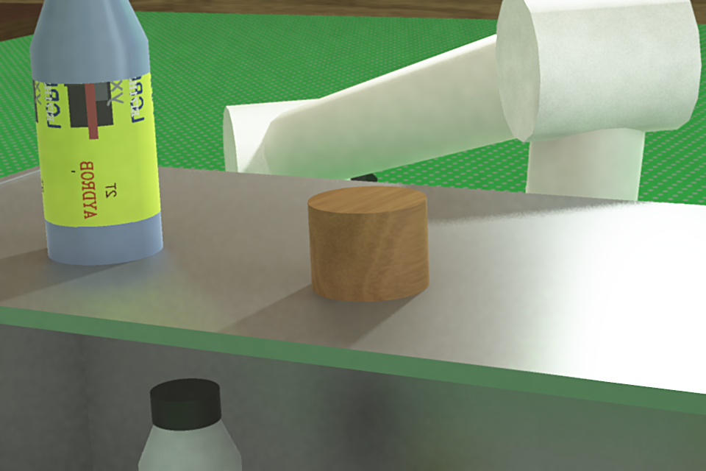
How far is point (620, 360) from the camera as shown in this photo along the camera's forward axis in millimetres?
514

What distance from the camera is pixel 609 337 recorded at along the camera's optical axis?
0.537 m

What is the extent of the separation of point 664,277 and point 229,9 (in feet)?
13.159

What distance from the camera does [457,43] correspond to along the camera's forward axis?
3815mm

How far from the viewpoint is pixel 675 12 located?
769 mm

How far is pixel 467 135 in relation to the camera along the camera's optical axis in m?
0.881

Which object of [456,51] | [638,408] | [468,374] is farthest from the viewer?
[456,51]

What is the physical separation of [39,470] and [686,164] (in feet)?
5.849

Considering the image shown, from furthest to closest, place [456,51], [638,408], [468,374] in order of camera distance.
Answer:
[456,51] > [638,408] > [468,374]

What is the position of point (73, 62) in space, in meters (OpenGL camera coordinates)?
(-0.103, 0.064, -0.630)

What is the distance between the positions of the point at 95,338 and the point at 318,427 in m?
0.131

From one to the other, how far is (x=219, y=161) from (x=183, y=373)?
6.004ft

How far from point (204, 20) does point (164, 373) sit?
11.899 ft

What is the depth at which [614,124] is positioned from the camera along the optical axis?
778 mm

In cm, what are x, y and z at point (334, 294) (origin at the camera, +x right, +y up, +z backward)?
(-0.6, -2.0, -59.0)

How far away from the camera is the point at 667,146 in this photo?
8.594 feet

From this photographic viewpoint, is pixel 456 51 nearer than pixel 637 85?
No

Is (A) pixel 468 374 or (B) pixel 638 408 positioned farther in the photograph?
(B) pixel 638 408

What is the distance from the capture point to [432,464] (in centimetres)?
78.6

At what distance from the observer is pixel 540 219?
27.09 inches

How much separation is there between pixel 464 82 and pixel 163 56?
301.1cm

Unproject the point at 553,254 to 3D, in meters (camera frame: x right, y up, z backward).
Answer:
(0.075, -0.007, -0.636)
